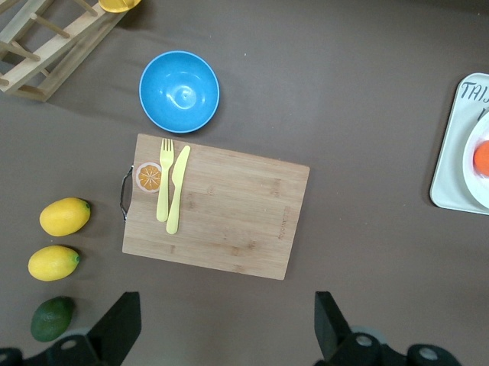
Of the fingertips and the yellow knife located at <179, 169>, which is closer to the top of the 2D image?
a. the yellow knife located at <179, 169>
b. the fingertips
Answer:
a
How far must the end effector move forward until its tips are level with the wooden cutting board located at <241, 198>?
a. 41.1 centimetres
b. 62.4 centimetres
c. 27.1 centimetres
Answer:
a
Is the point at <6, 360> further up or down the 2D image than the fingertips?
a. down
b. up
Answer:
a
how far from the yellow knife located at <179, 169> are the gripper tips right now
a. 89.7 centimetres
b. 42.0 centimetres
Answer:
b
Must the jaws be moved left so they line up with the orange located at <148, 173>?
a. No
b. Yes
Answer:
b
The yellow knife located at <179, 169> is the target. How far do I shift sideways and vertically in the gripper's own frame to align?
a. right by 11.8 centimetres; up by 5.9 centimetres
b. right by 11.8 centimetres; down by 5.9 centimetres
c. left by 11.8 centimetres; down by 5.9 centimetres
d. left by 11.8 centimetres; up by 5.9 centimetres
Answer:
d
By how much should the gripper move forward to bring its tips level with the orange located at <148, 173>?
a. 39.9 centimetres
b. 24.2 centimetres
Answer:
a
